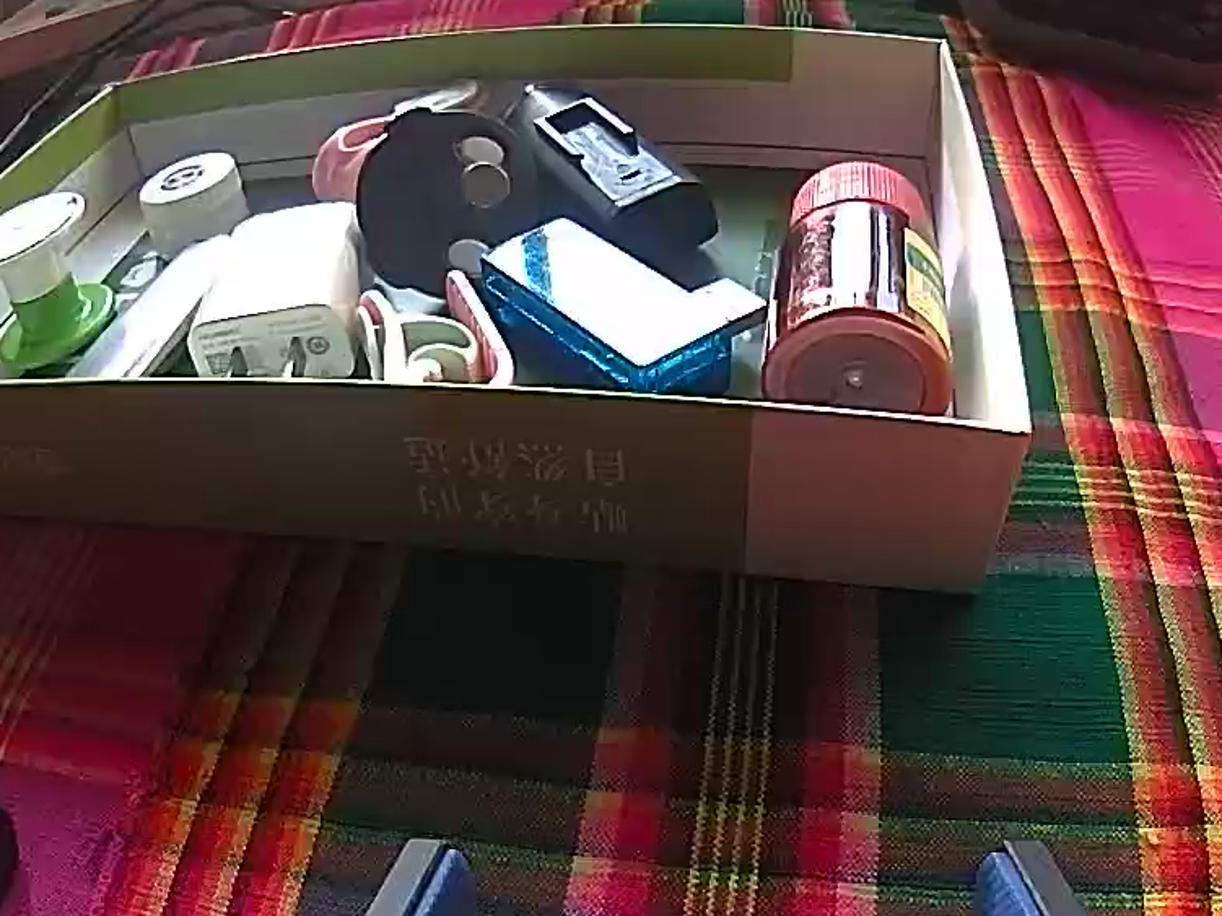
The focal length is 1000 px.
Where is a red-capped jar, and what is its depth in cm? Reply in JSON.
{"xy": [863, 292], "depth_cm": 15.1}
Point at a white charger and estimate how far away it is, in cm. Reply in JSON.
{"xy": [277, 300], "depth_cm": 17.1}
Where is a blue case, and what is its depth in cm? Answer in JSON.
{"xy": [611, 308], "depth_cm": 17.4}
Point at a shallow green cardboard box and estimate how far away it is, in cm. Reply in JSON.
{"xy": [399, 479], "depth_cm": 14.5}
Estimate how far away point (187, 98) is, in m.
0.236
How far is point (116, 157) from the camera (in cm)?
24.2
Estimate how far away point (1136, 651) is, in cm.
14.8
